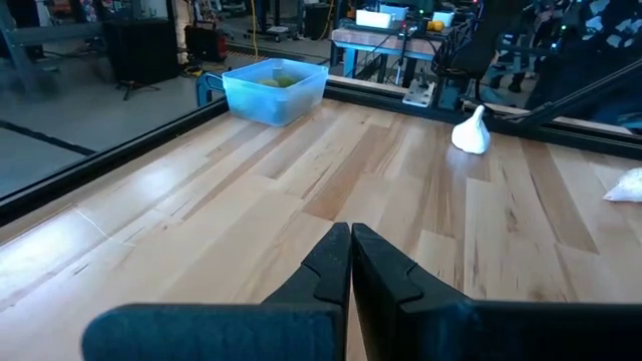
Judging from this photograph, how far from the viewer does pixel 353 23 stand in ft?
5.628

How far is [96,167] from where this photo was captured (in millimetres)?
375

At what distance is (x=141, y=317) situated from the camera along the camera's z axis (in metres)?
0.034

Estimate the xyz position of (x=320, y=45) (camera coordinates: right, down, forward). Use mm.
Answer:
(-44, -2263, 5320)

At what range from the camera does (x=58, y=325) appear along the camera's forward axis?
0.731ft

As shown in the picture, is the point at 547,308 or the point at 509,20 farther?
the point at 509,20

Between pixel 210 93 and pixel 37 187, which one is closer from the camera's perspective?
pixel 37 187

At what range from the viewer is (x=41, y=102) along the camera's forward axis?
2694 millimetres

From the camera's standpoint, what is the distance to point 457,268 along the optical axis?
297mm

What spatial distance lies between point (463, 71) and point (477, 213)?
30.0cm

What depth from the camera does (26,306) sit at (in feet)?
0.765

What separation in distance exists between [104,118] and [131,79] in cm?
82.1

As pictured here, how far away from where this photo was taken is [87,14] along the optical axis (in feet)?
10.695

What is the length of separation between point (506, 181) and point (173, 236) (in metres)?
0.419

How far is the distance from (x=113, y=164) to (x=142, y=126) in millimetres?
2381

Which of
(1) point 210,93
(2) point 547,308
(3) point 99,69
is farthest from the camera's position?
(3) point 99,69

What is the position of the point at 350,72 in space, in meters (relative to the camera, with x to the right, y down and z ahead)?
(0.142, -0.575, 1.685)

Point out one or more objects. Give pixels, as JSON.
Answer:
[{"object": "clear basket", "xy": [273, 89]}]
